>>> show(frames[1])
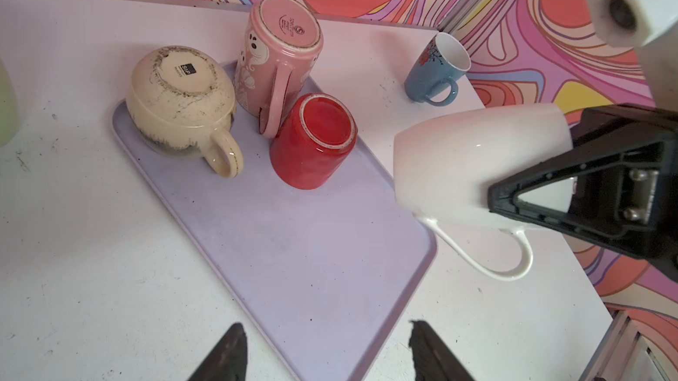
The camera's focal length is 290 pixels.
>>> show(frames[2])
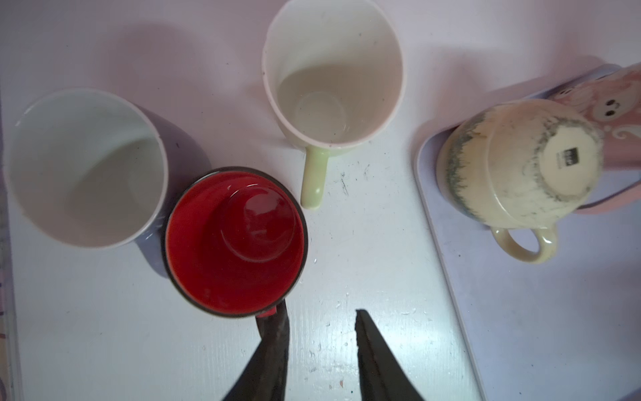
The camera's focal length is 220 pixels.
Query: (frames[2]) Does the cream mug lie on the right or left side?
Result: right
